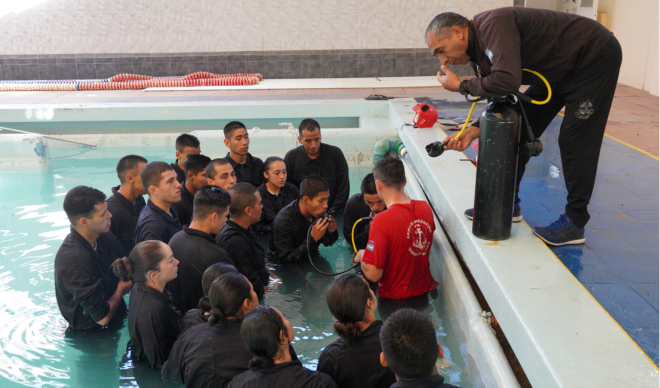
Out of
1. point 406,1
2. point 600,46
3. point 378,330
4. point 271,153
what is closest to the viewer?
point 378,330

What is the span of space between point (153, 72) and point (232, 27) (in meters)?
2.38

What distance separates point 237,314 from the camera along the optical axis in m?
2.35

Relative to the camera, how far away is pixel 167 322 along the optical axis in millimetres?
2670

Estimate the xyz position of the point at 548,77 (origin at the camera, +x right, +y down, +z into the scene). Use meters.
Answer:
(1.28, -0.69, 2.83)

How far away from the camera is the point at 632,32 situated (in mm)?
9734

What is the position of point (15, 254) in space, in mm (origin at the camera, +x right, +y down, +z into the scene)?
(-3016, 585, 4605)

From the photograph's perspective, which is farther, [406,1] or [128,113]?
[406,1]

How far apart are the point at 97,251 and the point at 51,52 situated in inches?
455

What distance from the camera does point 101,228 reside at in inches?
123

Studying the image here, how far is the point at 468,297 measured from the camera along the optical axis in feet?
9.81

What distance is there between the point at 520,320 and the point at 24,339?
3221 mm

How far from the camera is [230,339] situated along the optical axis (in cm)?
232

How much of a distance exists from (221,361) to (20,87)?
11586mm

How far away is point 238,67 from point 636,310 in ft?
38.1

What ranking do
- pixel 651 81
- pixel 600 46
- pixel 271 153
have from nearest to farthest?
1. pixel 600 46
2. pixel 271 153
3. pixel 651 81

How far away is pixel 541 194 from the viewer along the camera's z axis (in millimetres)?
3861

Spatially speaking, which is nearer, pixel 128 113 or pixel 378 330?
pixel 378 330

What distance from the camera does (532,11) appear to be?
9.01 ft

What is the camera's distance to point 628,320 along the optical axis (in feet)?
7.14

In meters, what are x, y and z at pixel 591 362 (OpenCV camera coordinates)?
(1.01, 0.65, 1.85)

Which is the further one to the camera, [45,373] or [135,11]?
[135,11]

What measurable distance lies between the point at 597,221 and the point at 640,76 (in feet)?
25.2
